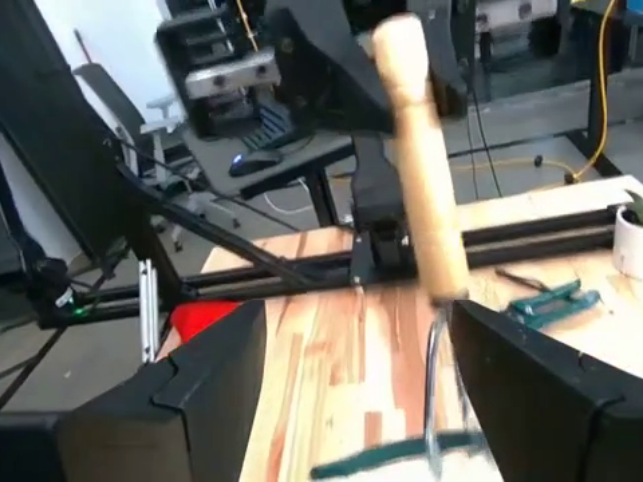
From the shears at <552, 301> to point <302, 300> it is 35 centimeters.
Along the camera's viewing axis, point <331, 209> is 169 centimeters out.
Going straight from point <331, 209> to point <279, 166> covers 70 centimeters.
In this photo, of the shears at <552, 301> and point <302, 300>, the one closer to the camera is the shears at <552, 301>.
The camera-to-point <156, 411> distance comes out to 6 centimeters.
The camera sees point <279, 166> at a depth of 101 centimeters.
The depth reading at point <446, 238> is 15 centimeters.
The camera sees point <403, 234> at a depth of 64 centimeters.
